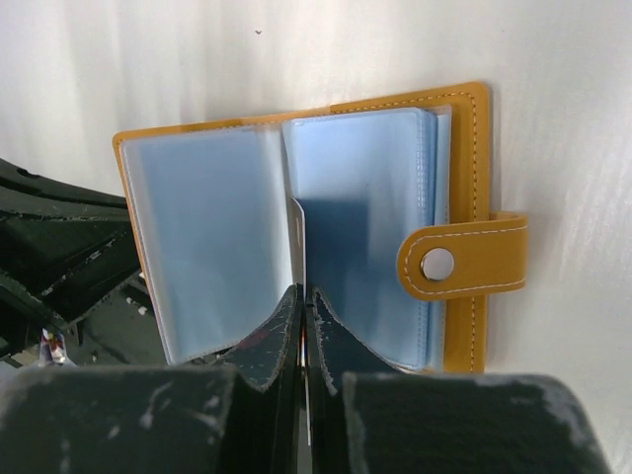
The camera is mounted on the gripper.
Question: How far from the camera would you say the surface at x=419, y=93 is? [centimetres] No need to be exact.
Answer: 13 cm

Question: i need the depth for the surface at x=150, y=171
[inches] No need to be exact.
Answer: 6 in

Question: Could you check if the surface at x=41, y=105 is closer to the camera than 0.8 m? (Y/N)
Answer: Y

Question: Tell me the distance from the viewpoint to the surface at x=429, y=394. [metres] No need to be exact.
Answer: 0.03 m

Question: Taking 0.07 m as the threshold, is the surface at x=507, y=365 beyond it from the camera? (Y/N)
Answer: Y

